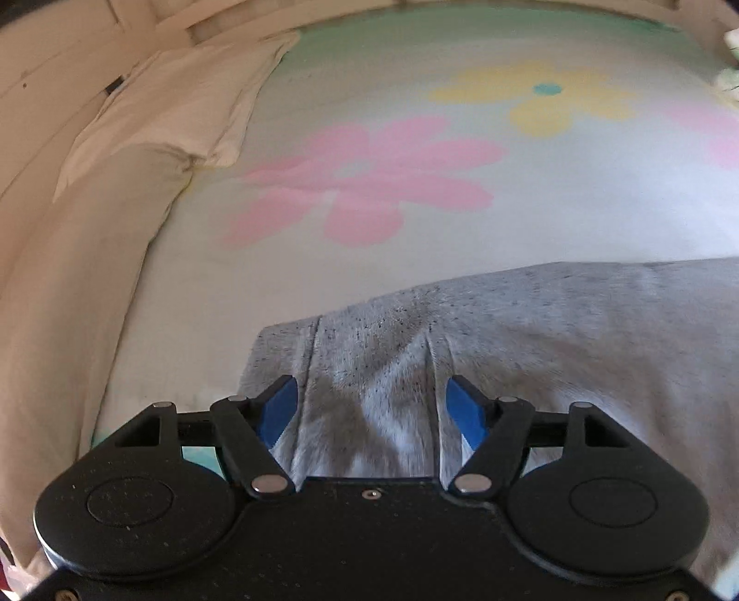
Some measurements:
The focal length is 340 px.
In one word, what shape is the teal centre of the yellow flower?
Oval
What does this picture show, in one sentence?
A black gripper with blue-tipped fingers is in front of a grey piece of fabric lying on a pale sheet printed with big pink and yellow flowers, with cream fabric along the left side.
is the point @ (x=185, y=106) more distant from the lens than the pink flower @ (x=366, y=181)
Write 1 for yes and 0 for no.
1
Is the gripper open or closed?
It is open
